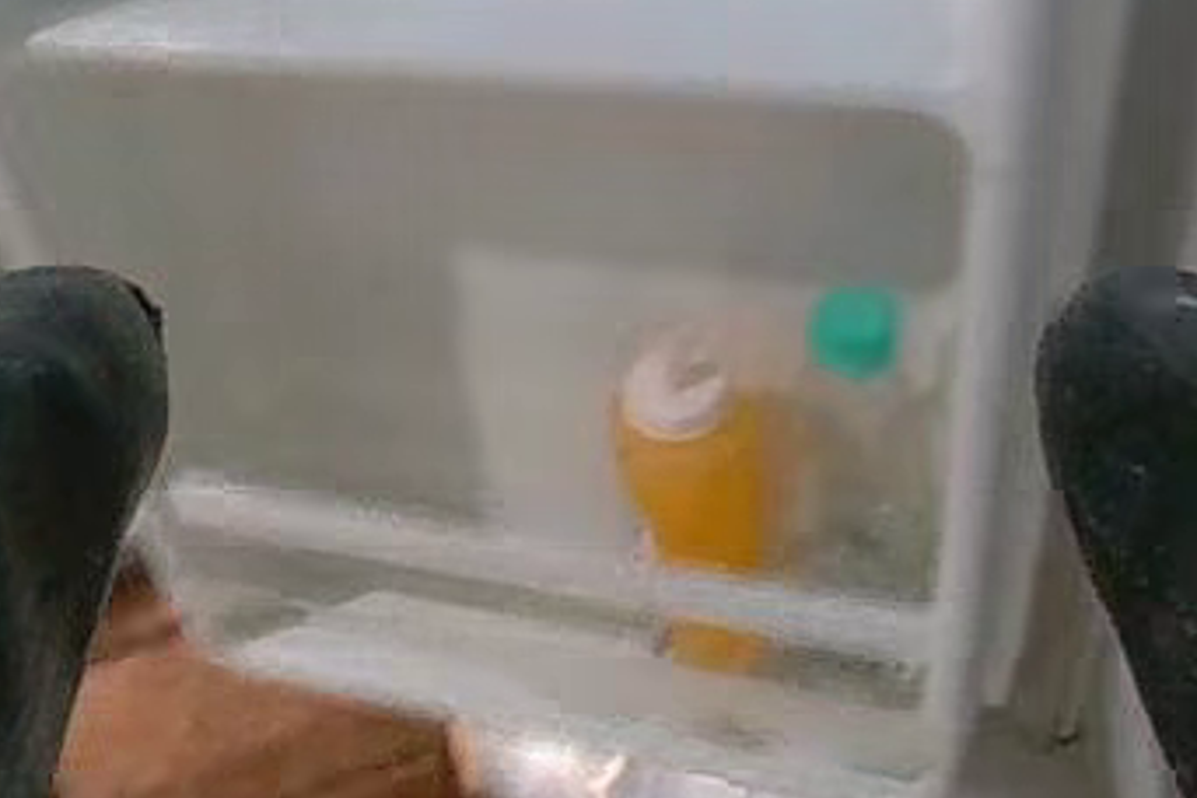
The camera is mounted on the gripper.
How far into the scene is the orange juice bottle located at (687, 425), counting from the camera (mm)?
539 mm

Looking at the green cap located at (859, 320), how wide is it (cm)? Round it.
3 cm

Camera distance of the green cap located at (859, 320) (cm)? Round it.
49 cm

